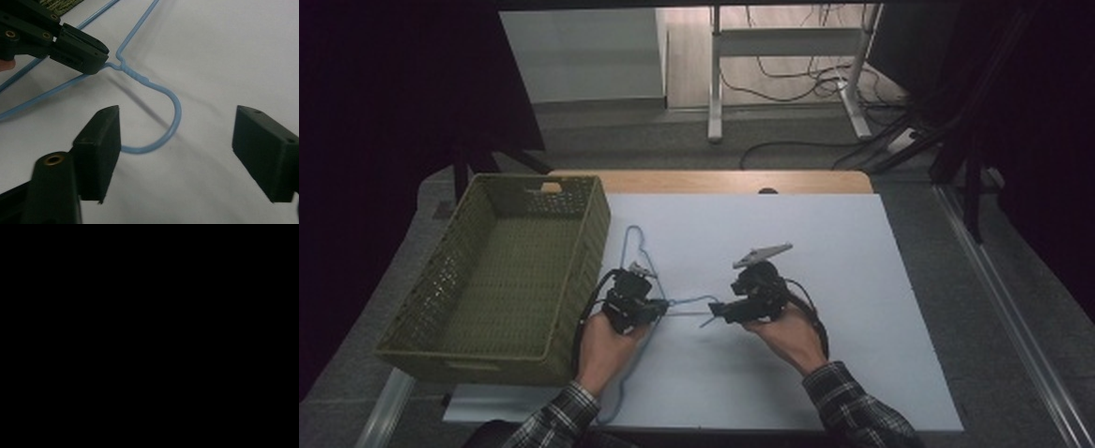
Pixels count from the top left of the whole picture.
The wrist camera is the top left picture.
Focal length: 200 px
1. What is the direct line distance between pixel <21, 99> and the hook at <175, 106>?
0.167 metres
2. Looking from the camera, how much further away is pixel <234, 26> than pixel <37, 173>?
0.139 metres
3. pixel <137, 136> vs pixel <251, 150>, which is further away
pixel <137, 136>
